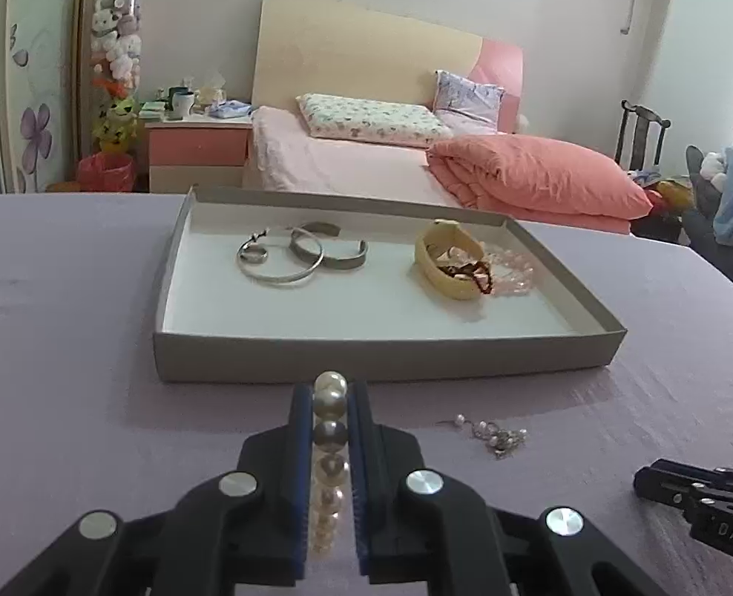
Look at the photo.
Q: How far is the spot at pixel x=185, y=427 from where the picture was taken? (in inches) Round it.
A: 8 in
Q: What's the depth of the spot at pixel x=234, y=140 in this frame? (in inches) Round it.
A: 72 in
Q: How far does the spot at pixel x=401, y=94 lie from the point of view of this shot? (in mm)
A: 2217 mm
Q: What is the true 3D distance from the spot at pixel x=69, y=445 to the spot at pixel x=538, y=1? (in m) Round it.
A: 2.96 m
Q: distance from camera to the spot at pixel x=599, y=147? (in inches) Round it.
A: 114 in
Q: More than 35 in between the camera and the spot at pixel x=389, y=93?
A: yes
